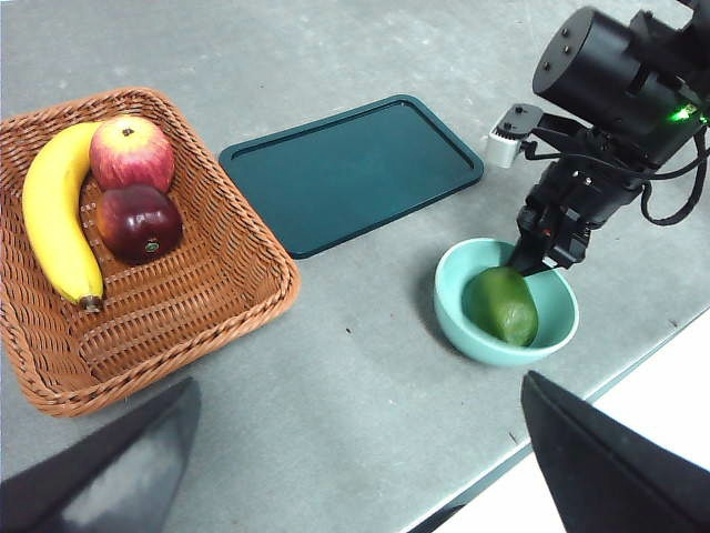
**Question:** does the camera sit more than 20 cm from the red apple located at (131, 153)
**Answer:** yep

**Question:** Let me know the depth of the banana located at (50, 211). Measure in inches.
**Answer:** Looks like 15.9 in.

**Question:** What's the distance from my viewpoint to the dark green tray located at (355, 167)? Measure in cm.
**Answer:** The depth is 54.5 cm.

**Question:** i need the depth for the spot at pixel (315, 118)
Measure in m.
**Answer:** Looks like 0.589 m.

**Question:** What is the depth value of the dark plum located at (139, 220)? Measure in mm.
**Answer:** I'd estimate 398 mm.

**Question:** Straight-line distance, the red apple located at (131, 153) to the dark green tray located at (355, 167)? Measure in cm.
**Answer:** Somewhere around 22.3 cm.

